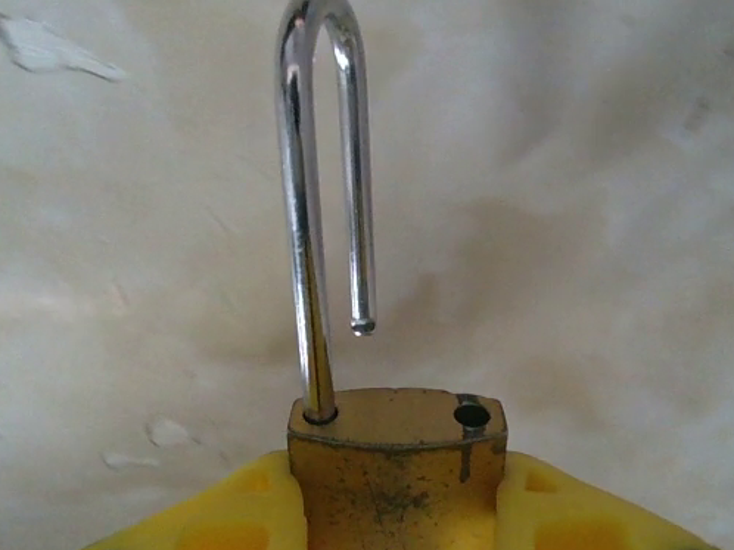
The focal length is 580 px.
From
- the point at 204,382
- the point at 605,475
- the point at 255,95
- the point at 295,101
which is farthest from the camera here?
the point at 605,475

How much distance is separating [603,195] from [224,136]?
2.84 inches

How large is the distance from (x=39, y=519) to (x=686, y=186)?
5.81 inches

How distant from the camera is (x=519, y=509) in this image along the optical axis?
73 mm

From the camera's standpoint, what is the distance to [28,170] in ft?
0.29

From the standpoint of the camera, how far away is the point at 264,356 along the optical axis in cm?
11.2

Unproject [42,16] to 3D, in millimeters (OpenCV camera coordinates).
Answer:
(-46, -36, 81)

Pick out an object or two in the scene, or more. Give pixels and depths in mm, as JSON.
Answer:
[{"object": "brass padlock", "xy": [398, 479], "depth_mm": 79}, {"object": "silver shackle", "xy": [311, 193], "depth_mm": 74}]

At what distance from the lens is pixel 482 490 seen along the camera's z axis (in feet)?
0.26

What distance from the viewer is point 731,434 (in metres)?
0.15

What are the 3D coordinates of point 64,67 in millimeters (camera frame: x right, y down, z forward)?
(-44, -30, 84)

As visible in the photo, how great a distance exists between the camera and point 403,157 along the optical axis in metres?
0.10

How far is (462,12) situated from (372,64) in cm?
1.7

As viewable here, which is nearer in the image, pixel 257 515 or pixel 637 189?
pixel 257 515

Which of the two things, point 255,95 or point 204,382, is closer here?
point 255,95

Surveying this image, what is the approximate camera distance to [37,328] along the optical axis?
0.10 meters

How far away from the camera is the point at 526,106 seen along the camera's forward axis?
10.1 cm

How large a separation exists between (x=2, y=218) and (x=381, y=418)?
0.219ft
